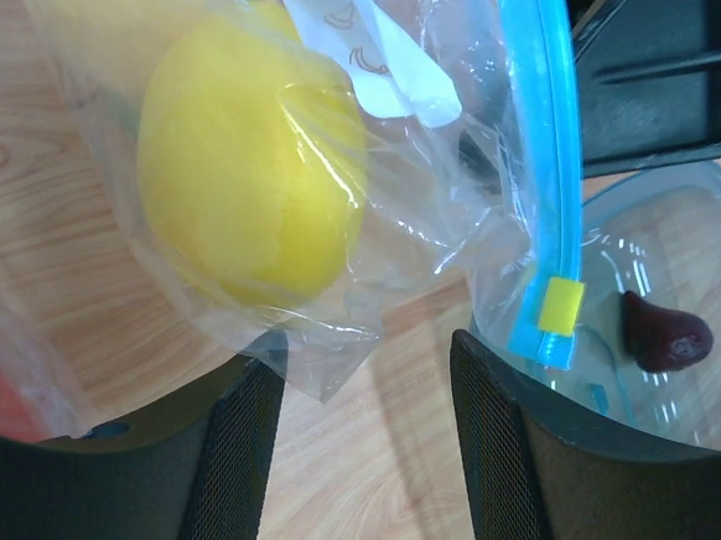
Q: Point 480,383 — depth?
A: Roughly 114 millimeters
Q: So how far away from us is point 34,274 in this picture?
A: Roughly 178 millimeters
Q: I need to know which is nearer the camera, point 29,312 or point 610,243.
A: Point 29,312
